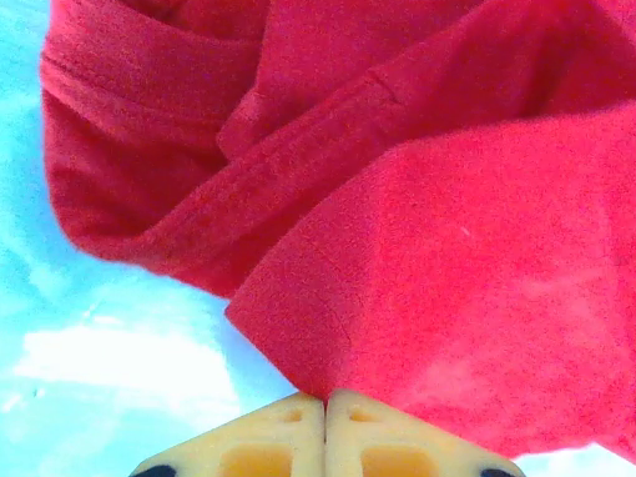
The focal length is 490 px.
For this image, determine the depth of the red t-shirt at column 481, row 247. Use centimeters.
16.1 cm.

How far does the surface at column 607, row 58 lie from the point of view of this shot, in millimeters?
149 mm.

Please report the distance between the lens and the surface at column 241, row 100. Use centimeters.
13.0 cm.

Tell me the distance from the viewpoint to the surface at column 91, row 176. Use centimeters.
12.1 cm.

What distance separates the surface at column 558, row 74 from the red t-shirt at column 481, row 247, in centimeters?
5.9 cm.

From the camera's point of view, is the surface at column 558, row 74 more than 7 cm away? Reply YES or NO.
YES.

